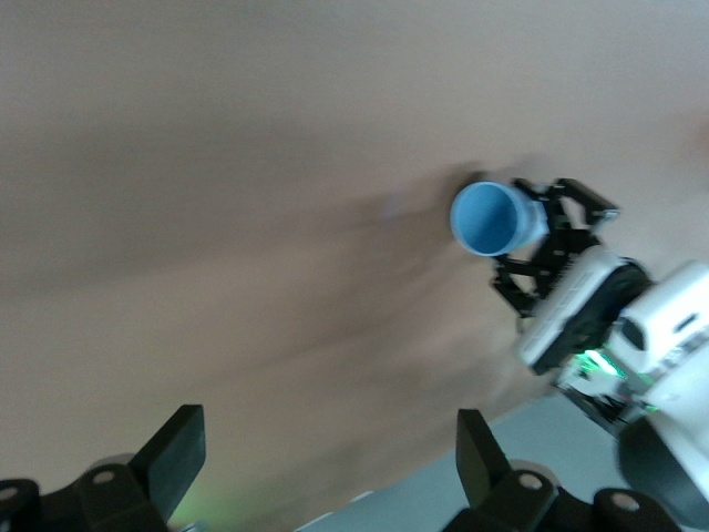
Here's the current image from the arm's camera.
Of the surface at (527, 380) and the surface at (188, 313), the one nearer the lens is the surface at (188, 313).
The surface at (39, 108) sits 24.5cm from the camera.
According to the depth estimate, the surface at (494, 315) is 68.8cm from the camera.
